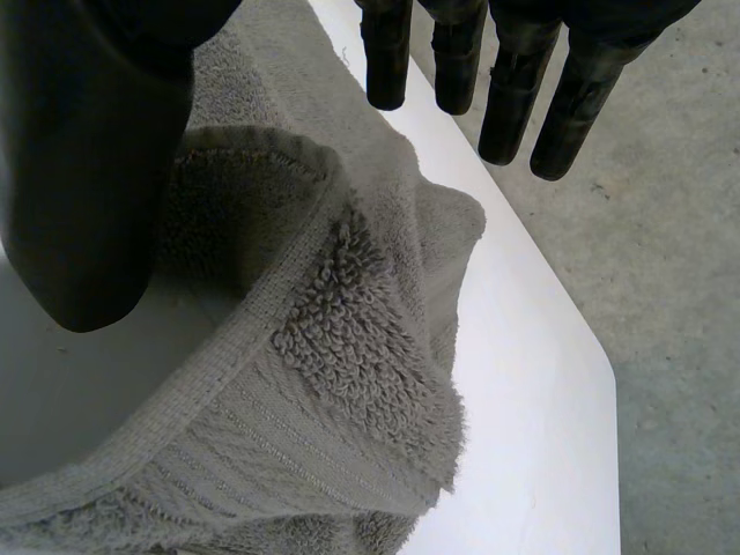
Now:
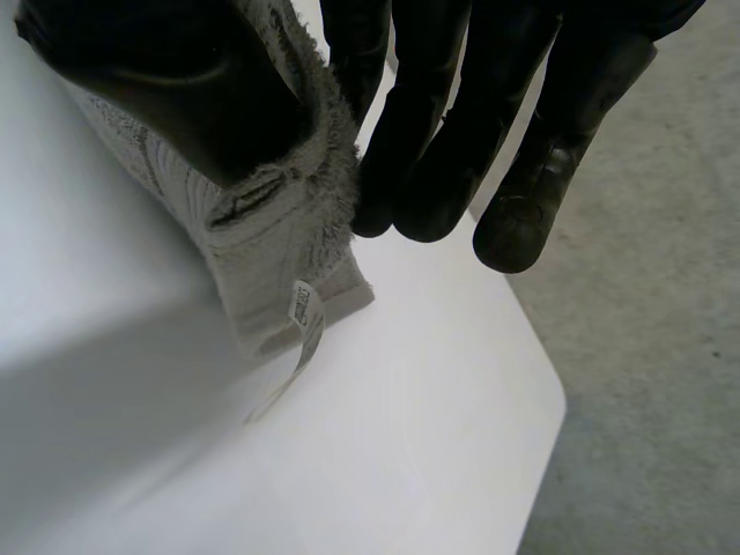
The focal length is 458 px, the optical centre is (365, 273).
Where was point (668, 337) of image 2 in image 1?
[726, 286]
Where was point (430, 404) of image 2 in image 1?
[507, 390]
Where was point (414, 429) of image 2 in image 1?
[500, 424]
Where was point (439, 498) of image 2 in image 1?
[542, 509]
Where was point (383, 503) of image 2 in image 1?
[491, 530]
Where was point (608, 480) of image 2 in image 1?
[662, 452]
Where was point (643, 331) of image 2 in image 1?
[696, 283]
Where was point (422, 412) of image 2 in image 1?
[502, 401]
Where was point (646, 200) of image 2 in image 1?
[695, 133]
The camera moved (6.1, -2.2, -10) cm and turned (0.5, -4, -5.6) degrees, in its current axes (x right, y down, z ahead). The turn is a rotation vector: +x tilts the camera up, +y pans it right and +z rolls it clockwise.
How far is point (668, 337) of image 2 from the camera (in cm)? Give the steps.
Match in image 1: (726, 286)
Lens distortion: small
With the camera's turn undone = (726, 286) rotated by (-0.5, 4, 5.6) degrees = (778, 330)
Parallax in x = 778 - 668 = 110 px
Pixels from centre = 778 - 365 = 413 px
Depth = (focal length * move right - pixels from centre * move ahead) / parallax = (458 * 6.1 - 413 * (-10)) / 110 = (2793.8 - (-4130)) / 110 = 6923.8 / 110 = 62.9 cm
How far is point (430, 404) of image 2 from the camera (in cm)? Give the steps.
Match in image 1: (507, 390)
Lens distortion: small
With the camera's turn undone = (507, 390) rotated by (-0.5, 4, 5.6) degrees = (530, 412)
Parallax in x = 530 - 430 = 100 px
Pixels from centre = 530 - 365 = 165 px
Depth = (focal length * move right - pixels from centre * move ahead) / parallax = (458 * 6.1 - 165 * (-10)) / 100 = (2793.8 - (-1650)) / 100 = 4443.8 / 100 = 44.4 cm
